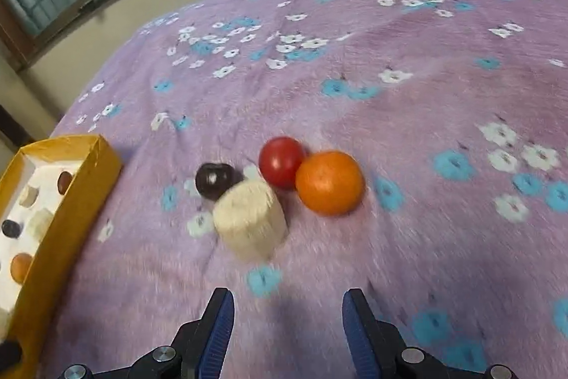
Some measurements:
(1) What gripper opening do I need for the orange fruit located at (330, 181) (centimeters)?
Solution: 3.6 centimeters.
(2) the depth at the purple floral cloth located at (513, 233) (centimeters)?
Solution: 13.1 centimeters.
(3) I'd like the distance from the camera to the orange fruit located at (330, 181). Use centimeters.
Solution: 15.0 centimeters.
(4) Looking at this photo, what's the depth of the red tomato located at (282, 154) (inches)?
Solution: 6.8 inches.
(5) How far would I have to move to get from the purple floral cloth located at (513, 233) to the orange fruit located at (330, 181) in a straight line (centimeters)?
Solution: 10.5 centimeters.
